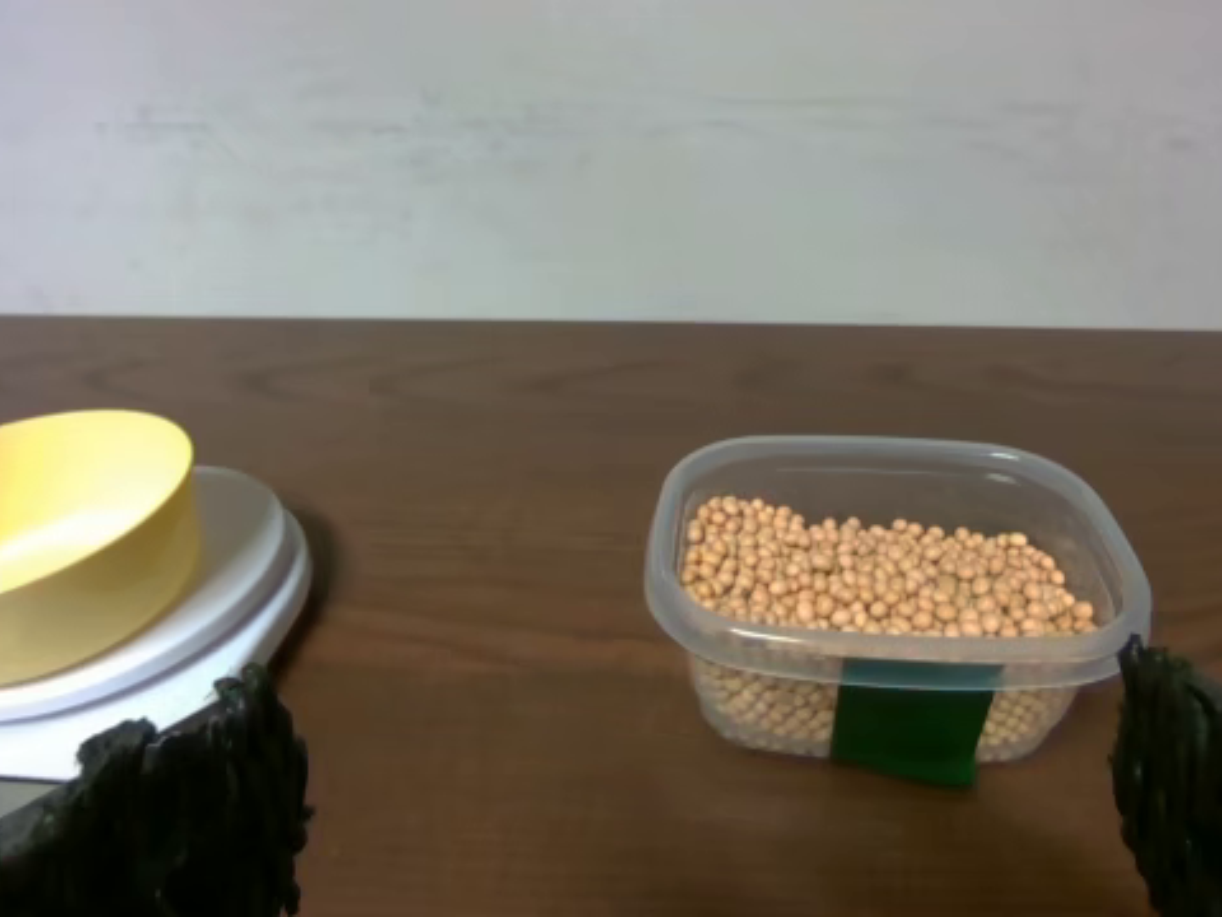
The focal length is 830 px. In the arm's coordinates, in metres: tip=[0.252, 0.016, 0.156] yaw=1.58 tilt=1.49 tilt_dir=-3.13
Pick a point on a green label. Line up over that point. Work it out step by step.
Green label: pixel (915, 722)
Spot straight below the gripper: below the picture
Gap right in the picture ≈ 0.069 m
Gap up in the picture ≈ 0.119 m
Picture right, in the arm's axes = (cos(yaw), sin(yaw)) = (cos(1.58), sin(1.58)) = (-0.009, 1.000)
Picture up, in the arm's axes = (-sin(yaw), cos(yaw)) = (-1.000, -0.009)
Move = gap right × picture right + gap up × picture up = 0.069 × (-0.009, 1.000) + 0.119 × (-1.000, -0.009) = (-0.120, 0.068) m
Target = tip + move = (0.252, 0.016) + (-0.120, 0.068) = (0.132, 0.084) m
Distance to move = √((-0.120)² + 0.068²) = 0.138 m
Already lined up (within 0.02 m)? 0.138 ≥ 0.02, so no
